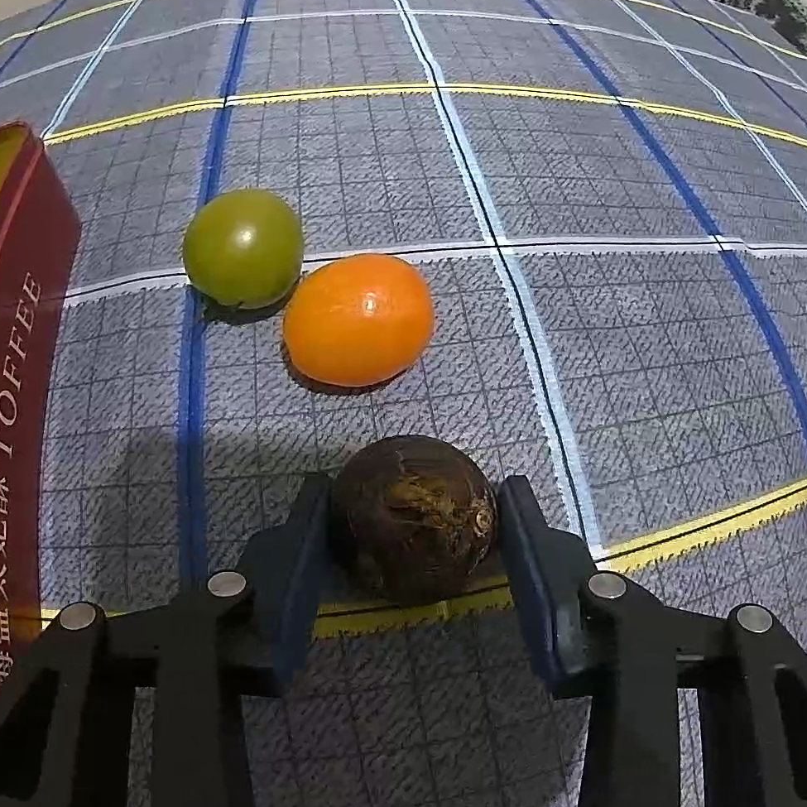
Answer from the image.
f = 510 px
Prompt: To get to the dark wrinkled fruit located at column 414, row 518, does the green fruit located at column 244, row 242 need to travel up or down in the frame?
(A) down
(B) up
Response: A

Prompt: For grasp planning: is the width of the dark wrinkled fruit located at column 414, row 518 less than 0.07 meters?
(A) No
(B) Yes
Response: B

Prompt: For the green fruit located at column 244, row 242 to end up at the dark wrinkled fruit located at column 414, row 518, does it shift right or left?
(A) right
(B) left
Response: A

